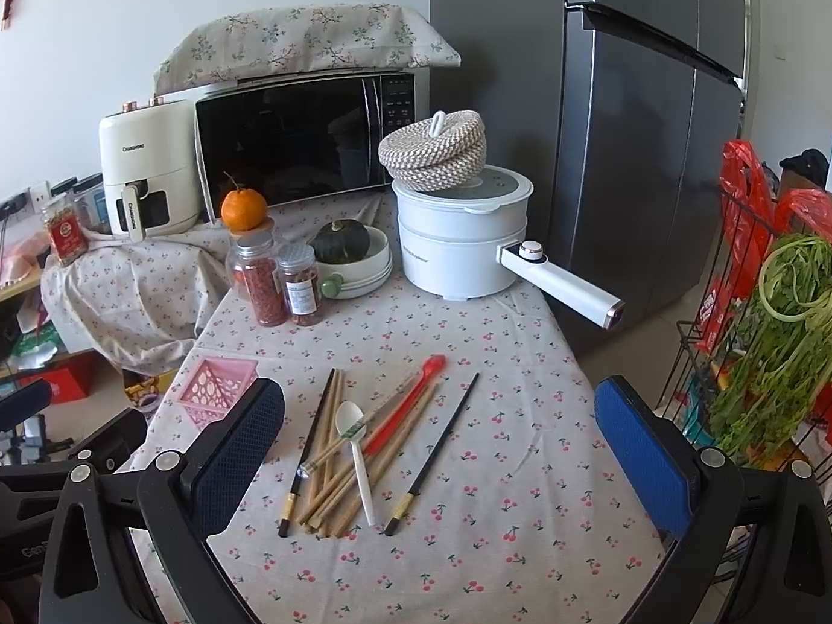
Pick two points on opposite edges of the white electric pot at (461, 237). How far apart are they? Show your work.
Actual span ≈ 20.6 cm
Opposite edges: (499, 290), (520, 174)
Span in pixels = √((520 − 499)² + (290 − 174)²) = 118 px
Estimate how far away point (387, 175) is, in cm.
77.4
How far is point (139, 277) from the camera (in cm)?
58.5
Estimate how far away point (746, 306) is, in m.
0.266
